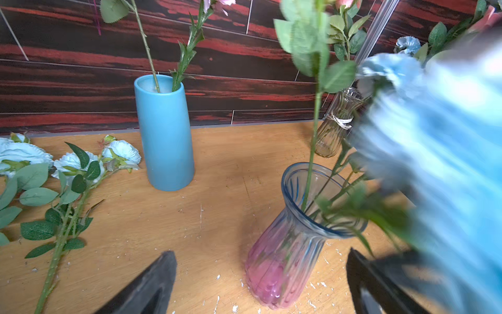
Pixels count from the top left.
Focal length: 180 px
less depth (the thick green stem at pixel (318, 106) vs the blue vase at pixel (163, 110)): thick green stem
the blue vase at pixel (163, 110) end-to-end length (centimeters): 21.9
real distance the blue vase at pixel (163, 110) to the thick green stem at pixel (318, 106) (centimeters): 23.7
